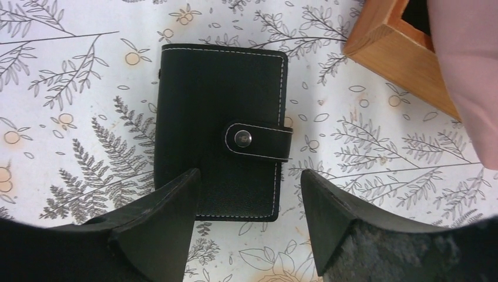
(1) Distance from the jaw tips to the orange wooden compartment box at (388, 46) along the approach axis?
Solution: Approximately 4.7 centimetres
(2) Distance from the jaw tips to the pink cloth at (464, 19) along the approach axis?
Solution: Approximately 2.8 centimetres
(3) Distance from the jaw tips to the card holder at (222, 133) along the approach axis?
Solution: Approximately 1.5 centimetres
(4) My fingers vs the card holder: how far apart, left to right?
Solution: Left by 1.6 centimetres
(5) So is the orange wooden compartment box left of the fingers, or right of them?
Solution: Right
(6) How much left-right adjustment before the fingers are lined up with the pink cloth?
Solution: Right by 9.2 centimetres
